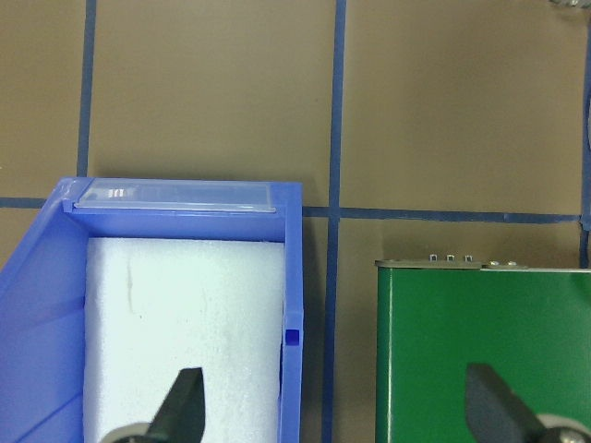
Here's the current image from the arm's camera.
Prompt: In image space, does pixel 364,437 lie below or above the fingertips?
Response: below

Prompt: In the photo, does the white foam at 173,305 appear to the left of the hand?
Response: yes

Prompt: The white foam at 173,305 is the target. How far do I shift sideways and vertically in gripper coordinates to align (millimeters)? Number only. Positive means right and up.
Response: -123, -38

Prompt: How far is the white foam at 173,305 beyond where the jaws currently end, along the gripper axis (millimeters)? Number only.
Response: 208

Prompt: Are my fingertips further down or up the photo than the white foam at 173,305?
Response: down

